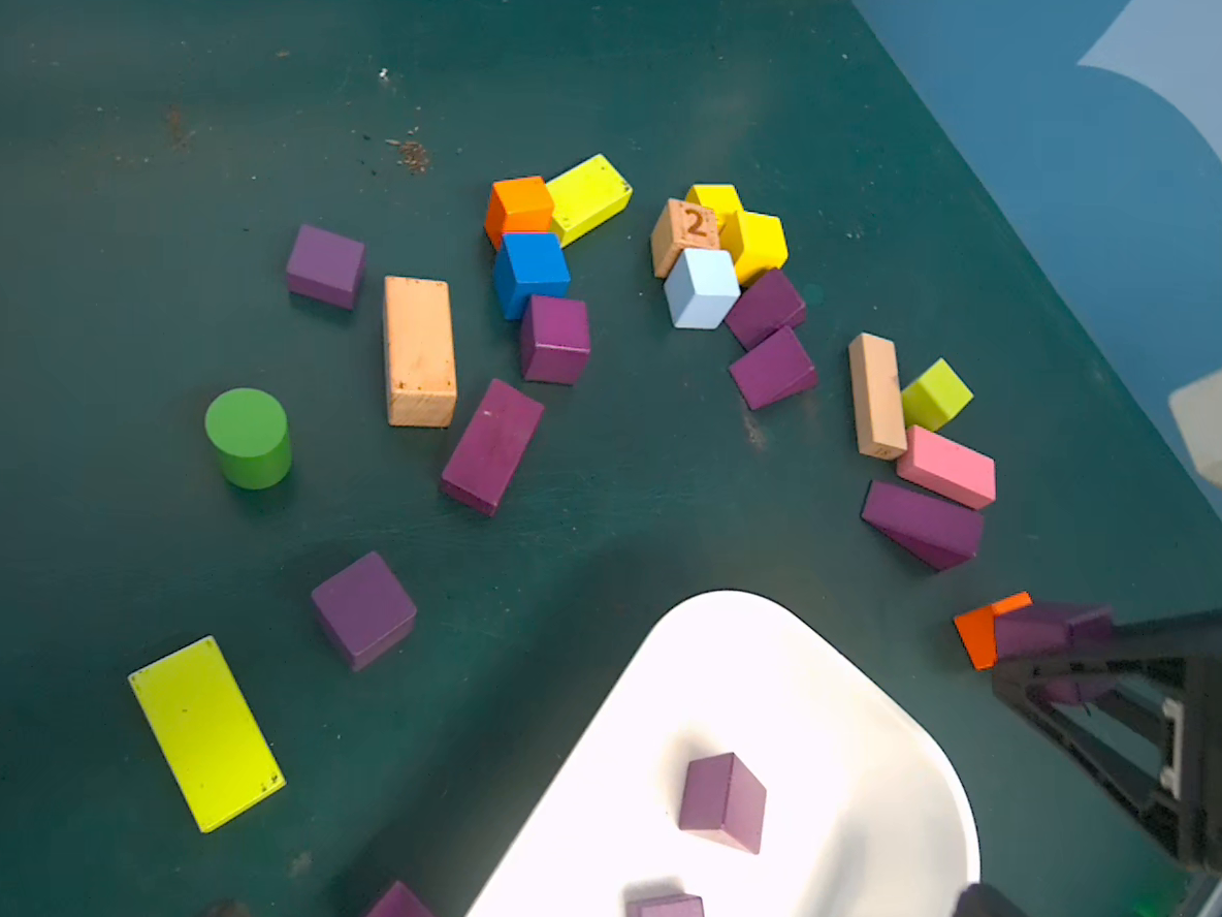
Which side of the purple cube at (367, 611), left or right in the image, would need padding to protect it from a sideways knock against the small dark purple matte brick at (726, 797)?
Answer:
Right
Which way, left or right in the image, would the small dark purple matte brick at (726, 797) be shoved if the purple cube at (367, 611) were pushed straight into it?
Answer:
Right
